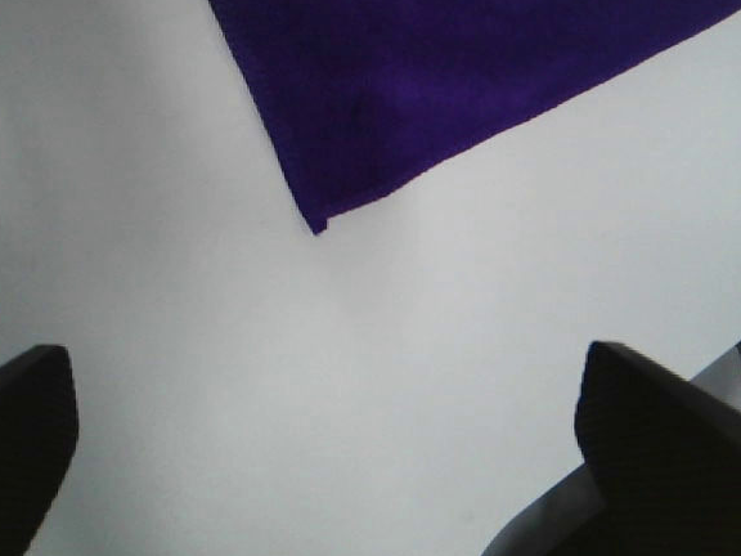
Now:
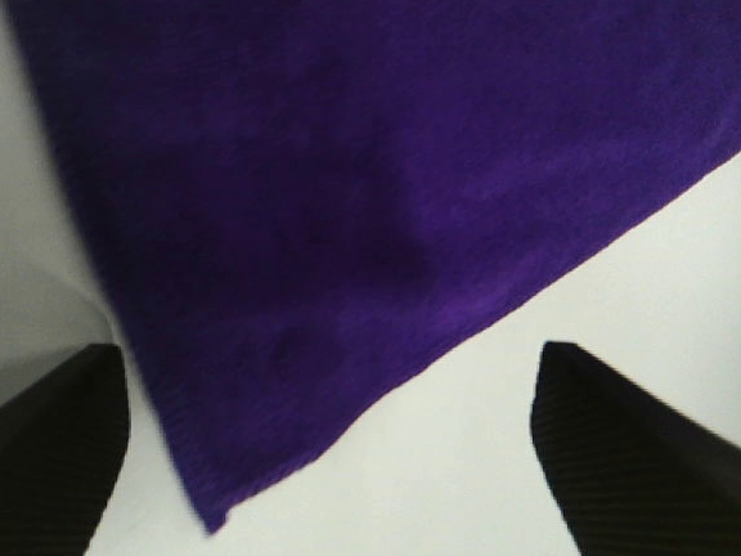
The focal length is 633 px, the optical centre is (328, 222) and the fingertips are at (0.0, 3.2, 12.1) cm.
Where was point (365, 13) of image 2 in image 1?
out of view
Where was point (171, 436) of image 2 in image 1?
[283, 162]
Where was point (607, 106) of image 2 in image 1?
out of view
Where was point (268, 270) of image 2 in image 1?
[342, 49]
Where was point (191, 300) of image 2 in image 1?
[290, 66]
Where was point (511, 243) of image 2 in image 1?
[541, 51]
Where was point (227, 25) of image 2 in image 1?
out of view
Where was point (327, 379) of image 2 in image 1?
[393, 137]
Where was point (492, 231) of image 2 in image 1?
[523, 39]
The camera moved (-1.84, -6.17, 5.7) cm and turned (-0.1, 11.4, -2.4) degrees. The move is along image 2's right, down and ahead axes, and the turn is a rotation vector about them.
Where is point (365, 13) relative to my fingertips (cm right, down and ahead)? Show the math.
Same point in image 1: out of view, so can't triangulate
Depth by eye ~ 13.1 cm
Right of the camera = (x - centre x) * depth / focal length = (365 - 328) * 13.1 / 633 = 0.8 cm
Down from the camera = (y - centre y) * depth / focal length = (13 - 222) * 13.1 / 633 = -4.3 cm
Offset = (right, down, depth) - fingertips = (0.8, -4.3, 13.1) - (0.0, 3.2, 12.1) = (0.8, -7.5, 1.0) cm
Would closing now pinch that exact spot? no
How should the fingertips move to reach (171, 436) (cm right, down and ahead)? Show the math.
Same point in image 1: (283, 162)
Lens distortion: small
Corrected for the turn = (283, 162) rotated by (0.1, -11.4, 2.4) degrees = (156, 154)
Shift in y = 154 - 436 = -282 px
Pixels from centre = 154 - 222 = -68 px
Depth = (focal length * move down - pixels from centre * move ahead) / shift = (633 * (-6.17) - (-68) * 5.7) / (-282) = (-3905.61 - (-387.6)) / (-282) = -3518.01 / (-282) = 12.5 cm
Right of the camera = (x - centre x) * depth / focal length = (171 - 328) * 12.5 / 633 = -3.1 cm
Down from the camera = (y - centre y) * depth / focal length = (436 - 222) * 12.5 / 633 = 4.2 cm
Offset = (right, down, depth) - fingertips = (-3.1, 4.2, 12.5) - (0.0, 3.2, 12.1) = (-3.1, 1.0, 0.4) cm
Would closing now pinch that exact spot? maybe
